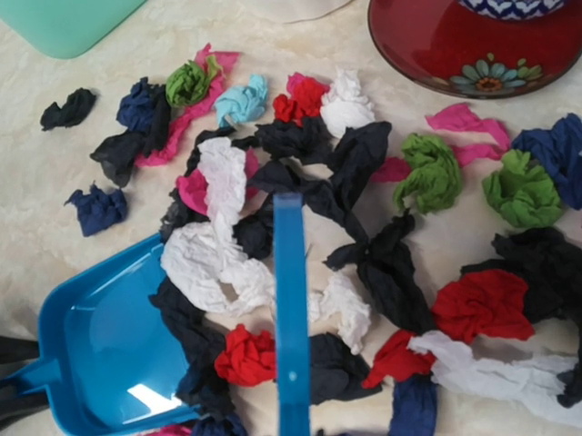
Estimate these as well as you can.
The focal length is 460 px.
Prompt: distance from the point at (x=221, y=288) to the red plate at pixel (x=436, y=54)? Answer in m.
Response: Estimated: 0.218m.

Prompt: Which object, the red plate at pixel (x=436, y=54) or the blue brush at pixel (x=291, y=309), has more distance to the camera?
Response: I'd go with the red plate.

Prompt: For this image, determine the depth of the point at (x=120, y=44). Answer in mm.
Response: Somewhere near 428mm.

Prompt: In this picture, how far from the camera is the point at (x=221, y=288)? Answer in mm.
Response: The camera is 282mm from the point at (x=221, y=288).

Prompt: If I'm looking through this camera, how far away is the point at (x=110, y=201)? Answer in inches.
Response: Its depth is about 13.3in.

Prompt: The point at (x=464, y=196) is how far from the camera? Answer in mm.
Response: Around 276mm.

